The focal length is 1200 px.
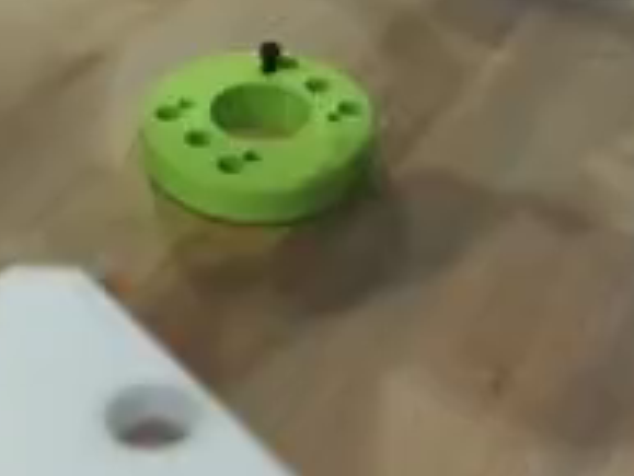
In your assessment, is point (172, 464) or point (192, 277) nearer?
point (172, 464)

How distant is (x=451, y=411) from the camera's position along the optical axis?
37.2 centimetres

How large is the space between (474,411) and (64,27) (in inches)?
10.25

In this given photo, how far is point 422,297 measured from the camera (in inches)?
16.09

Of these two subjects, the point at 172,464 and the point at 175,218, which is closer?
the point at 172,464

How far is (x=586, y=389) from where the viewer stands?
384 mm

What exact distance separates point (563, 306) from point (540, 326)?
1.3cm

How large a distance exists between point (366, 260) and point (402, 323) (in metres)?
0.03

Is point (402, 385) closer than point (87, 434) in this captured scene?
No

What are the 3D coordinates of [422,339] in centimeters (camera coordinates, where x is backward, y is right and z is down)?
(-39.5, 3.4, 3.3)

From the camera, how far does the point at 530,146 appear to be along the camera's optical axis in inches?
18.75

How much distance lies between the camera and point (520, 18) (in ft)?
1.80

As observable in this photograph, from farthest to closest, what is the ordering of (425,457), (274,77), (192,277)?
1. (274,77)
2. (192,277)
3. (425,457)

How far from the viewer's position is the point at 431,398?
14.80 inches

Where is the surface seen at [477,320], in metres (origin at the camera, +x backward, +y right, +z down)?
(-0.403, 0.053, 0.027)

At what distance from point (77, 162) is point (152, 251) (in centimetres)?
5.7

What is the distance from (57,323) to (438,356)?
264 millimetres

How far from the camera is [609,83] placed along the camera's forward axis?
0.51m

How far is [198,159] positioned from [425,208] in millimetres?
86

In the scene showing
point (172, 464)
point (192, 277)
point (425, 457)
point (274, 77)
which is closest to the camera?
point (172, 464)

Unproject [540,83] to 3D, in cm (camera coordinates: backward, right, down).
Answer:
(-50.9, 9.6, -6.6)

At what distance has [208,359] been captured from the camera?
381 mm

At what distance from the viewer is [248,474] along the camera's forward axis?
0.387 ft
